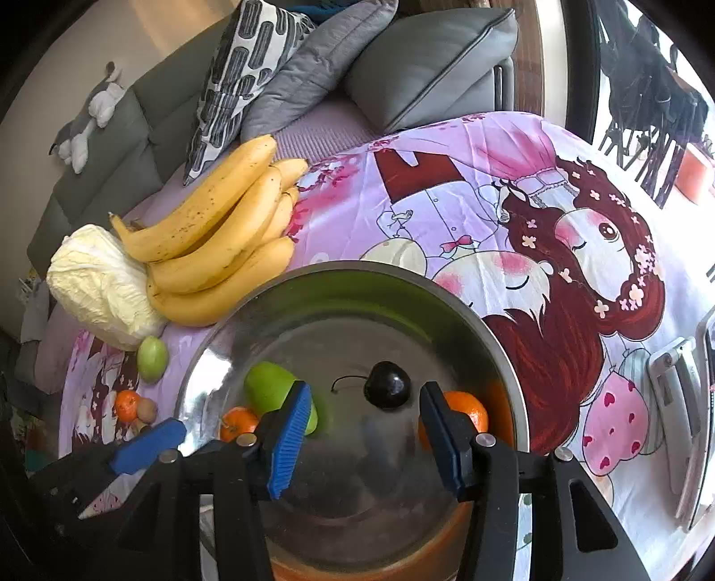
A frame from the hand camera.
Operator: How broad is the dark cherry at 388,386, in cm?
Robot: Around 2.7 centimetres across.
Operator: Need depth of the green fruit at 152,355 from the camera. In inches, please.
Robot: 8.9 inches.
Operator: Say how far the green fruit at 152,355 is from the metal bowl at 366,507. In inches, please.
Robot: Best guess: 9.9 inches.
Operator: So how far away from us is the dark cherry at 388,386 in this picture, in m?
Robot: 0.151 metres from the camera.
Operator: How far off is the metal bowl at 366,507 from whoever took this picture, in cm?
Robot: I'd estimate 13.8 centimetres.
